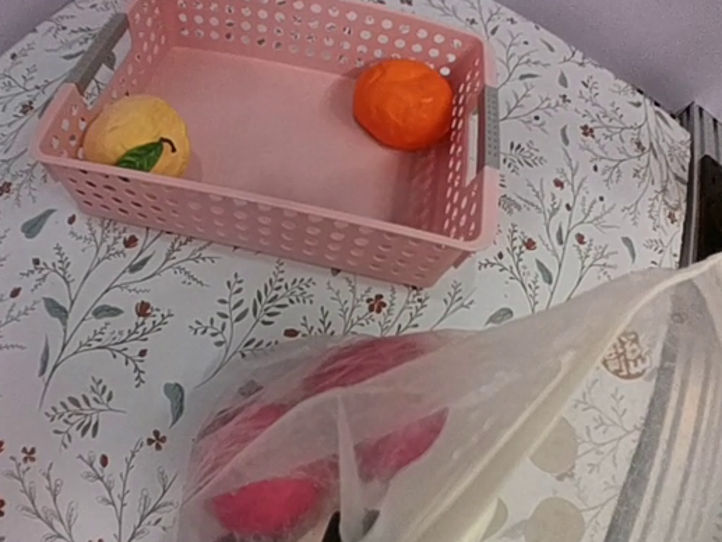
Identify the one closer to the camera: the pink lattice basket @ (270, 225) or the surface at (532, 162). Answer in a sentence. The pink lattice basket @ (270, 225) is nearer the lens.
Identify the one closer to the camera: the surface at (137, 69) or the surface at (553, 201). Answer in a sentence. The surface at (137, 69) is nearer the lens.
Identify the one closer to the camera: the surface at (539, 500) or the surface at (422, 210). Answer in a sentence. The surface at (539, 500) is nearer the lens.
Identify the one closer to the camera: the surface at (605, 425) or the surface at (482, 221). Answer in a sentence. The surface at (482, 221) is nearer the lens.
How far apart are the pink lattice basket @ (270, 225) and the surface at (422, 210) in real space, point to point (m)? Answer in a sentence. I'd say 0.131 meters.
